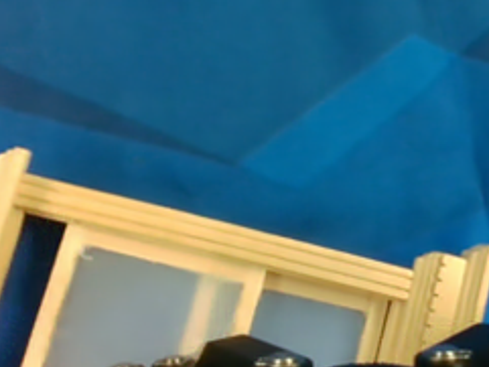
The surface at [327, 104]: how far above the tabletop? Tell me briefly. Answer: It's 0.0 cm up.
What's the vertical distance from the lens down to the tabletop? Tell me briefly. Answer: The camera is at 28.9 cm.
